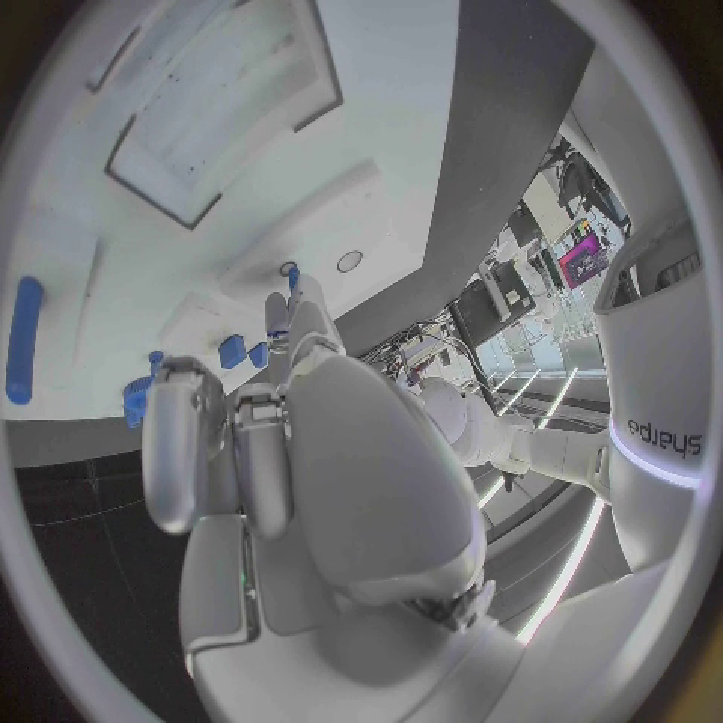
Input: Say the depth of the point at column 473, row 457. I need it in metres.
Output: Depth: 0.281 m.
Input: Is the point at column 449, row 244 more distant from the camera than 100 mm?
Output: yes
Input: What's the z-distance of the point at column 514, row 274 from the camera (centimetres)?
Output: Roughly 112.8 cm.
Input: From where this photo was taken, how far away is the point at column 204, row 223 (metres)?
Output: Maybe 0.074 m.
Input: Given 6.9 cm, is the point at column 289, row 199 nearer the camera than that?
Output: no
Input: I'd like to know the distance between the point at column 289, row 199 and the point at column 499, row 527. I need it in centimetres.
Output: I get 395.6 cm.
